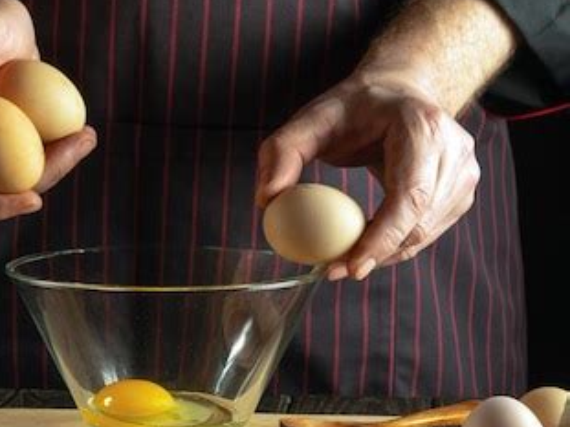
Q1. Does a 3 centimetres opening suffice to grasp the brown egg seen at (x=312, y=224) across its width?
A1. Nope

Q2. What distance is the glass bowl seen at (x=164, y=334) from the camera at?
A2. 163.3 centimetres

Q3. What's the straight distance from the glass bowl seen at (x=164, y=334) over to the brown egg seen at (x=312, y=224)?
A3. 11.1 centimetres

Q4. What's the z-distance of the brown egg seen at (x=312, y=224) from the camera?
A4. 162.7 centimetres

